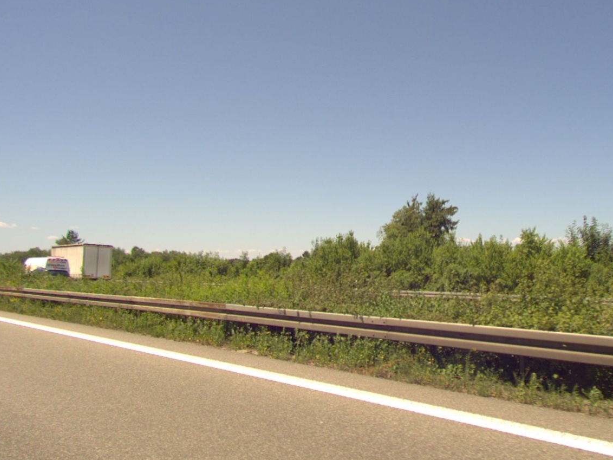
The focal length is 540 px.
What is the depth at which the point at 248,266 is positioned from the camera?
5979 centimetres

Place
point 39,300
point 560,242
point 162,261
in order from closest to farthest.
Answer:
1. point 39,300
2. point 560,242
3. point 162,261

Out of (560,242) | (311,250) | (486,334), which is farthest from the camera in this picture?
(311,250)

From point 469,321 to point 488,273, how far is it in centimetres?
2788

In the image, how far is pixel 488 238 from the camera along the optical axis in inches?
1306

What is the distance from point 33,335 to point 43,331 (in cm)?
53

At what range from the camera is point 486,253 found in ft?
110

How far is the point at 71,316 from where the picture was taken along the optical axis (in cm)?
1525

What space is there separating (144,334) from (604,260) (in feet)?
91.4

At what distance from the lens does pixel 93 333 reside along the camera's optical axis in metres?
12.4

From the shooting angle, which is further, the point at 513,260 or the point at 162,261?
the point at 162,261

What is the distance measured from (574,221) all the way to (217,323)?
30014mm

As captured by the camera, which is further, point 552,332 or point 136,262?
point 136,262

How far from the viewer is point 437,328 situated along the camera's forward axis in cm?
668

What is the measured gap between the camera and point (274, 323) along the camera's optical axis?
9.17 m

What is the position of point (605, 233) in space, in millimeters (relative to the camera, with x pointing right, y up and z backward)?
(18257, -150, -31088)

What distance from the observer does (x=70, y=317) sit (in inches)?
615

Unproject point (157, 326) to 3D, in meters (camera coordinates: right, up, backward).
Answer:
(-3.18, -2.04, -12.11)

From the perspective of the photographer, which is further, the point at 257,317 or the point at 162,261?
the point at 162,261

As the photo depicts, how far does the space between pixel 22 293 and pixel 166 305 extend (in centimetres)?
988

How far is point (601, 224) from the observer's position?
102 feet

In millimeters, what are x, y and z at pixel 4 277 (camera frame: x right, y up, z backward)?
(-12780, -2026, -24913)

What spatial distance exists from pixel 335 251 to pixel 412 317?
3582 centimetres
